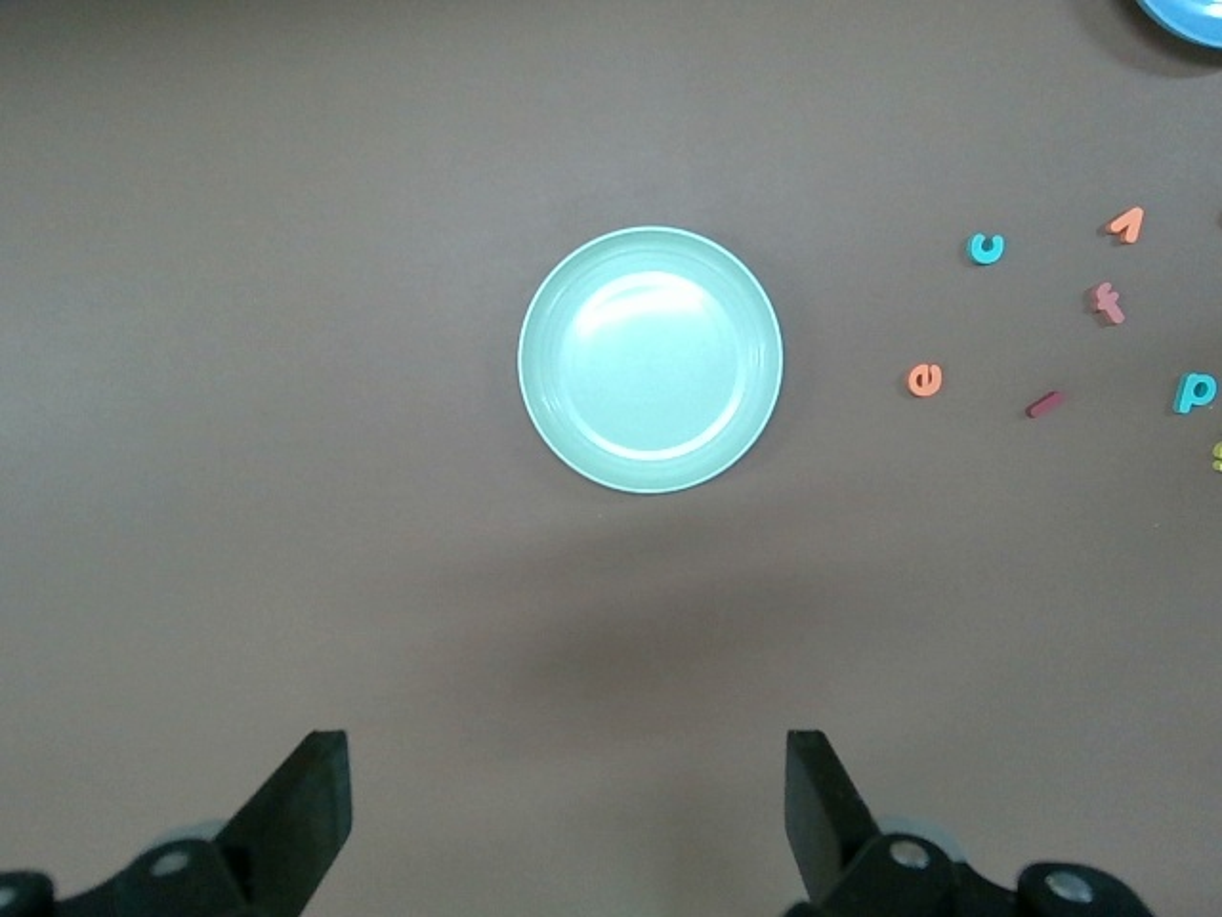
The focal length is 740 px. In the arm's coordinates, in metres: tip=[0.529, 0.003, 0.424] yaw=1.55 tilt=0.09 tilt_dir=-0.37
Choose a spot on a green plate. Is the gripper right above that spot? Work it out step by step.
Green plate: pixel (650, 360)
Going straight down, the gripper lands at: (620, 454)
Gap right in the image ≈ 0.022 m
Gap up in the image ≈ 0.072 m
Image right, in the arm's axes = (cos(yaw), sin(yaw)) = (cos(1.55), sin(1.55)) = (0.021, 1.000)
Image up, in the arm's axes = (-sin(yaw), cos(yaw)) = (-1.000, 0.021)
Move = gap right * image right + gap up * image up = 0.022 * (0.021, 1.000) + 0.072 * (-1.000, 0.021) = (-0.072, 0.024) m
New position = tip + move = (0.529, 0.003) + (-0.072, 0.024) = (0.457, 0.027) m
Length of the move = sqrt((-0.072)^2 + 0.024^2) = 0.076 m
Lined up (within 0.02 m)? 0.076 >= 0.02, so no
